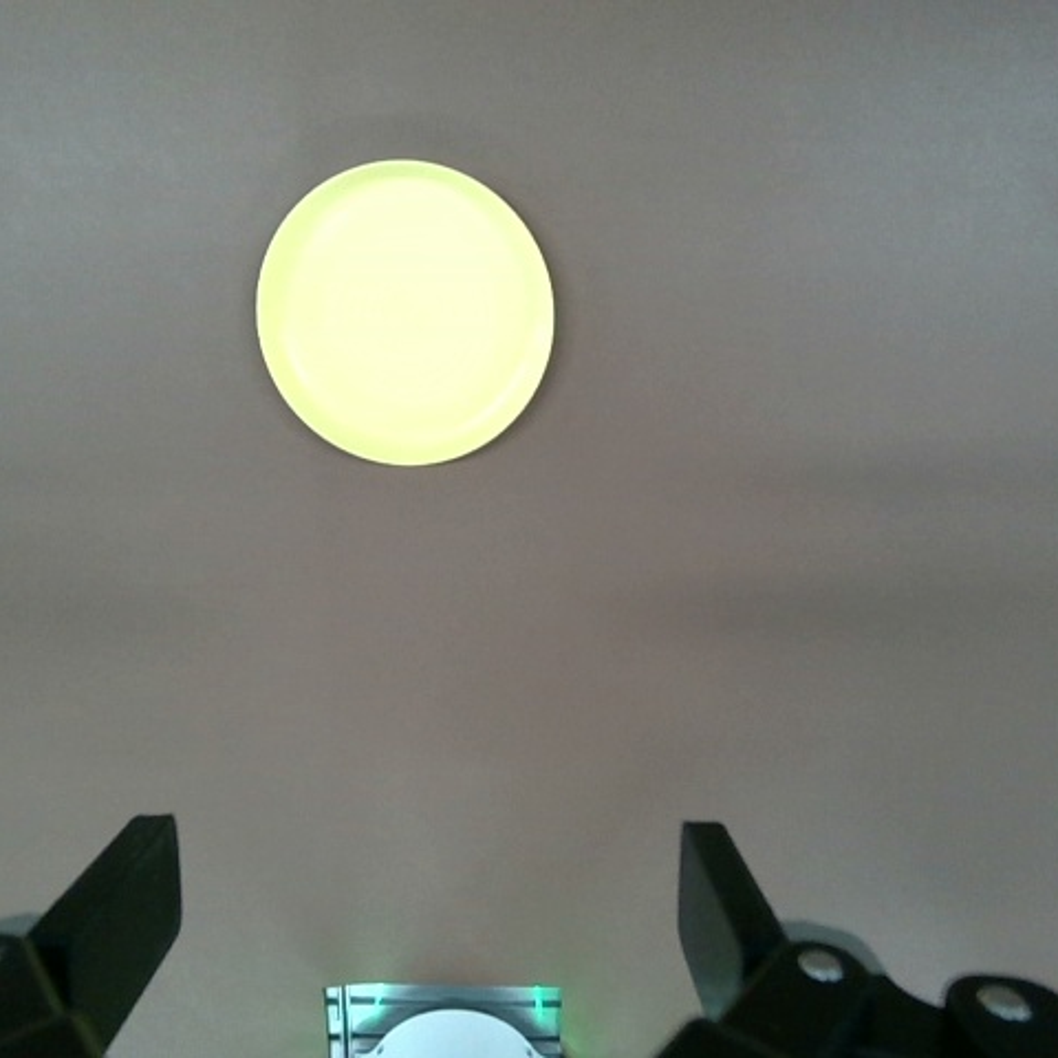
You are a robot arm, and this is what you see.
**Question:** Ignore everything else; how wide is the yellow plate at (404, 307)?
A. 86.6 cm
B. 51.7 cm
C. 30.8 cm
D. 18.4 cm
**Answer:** D. 18.4 cm

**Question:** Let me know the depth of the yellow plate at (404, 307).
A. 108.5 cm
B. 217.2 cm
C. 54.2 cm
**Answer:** C. 54.2 cm

